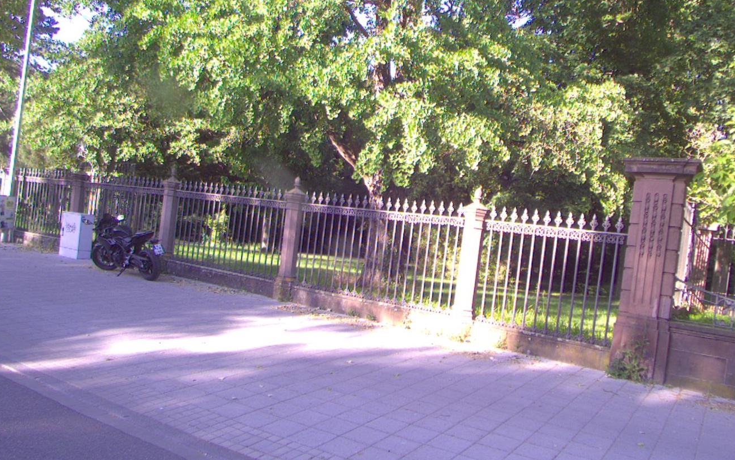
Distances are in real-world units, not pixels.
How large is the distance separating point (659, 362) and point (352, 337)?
4.08 m

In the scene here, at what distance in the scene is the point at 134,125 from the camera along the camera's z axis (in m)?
17.1

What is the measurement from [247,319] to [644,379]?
559cm

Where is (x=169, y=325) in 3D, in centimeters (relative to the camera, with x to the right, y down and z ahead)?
(-268, 126, 773)

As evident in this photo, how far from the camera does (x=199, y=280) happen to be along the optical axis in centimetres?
1180

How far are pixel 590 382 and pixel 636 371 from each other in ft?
2.34

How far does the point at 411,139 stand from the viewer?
27.3 feet

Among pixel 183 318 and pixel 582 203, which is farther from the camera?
pixel 582 203

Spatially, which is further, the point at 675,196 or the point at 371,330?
the point at 371,330

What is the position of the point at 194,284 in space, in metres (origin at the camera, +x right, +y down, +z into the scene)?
(-3.46, 1.06, 11.42)

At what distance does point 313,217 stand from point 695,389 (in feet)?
21.9

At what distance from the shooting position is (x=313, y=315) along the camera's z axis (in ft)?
30.2

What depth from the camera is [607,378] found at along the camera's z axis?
21.9ft

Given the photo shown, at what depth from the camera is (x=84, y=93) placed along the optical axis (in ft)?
57.2

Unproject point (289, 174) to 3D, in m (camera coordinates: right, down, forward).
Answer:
(-4.26, -2.94, 31.36)

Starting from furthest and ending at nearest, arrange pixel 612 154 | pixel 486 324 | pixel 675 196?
pixel 612 154, pixel 486 324, pixel 675 196

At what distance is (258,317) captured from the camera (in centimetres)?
874

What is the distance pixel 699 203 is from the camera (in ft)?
34.9

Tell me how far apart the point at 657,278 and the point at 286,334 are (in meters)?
4.94

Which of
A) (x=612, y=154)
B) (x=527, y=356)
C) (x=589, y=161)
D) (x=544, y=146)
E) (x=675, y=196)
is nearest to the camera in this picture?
(x=675, y=196)

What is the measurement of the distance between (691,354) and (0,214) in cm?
1677

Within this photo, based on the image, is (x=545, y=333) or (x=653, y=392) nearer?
(x=653, y=392)

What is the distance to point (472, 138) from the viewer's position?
28.7 ft
